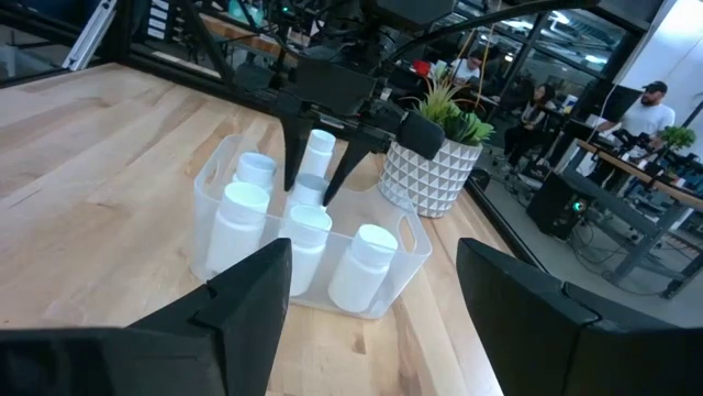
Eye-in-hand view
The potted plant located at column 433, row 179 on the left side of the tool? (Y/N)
N
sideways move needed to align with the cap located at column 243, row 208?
left: 86 mm
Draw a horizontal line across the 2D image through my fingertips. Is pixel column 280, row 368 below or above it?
below
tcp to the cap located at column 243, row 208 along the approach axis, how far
142 mm
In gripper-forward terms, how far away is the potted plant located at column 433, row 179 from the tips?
406 mm
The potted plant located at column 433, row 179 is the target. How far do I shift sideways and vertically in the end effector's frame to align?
right: 114 mm and down: 105 mm
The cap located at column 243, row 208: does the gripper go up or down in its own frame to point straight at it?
down
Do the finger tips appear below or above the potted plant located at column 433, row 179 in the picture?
below
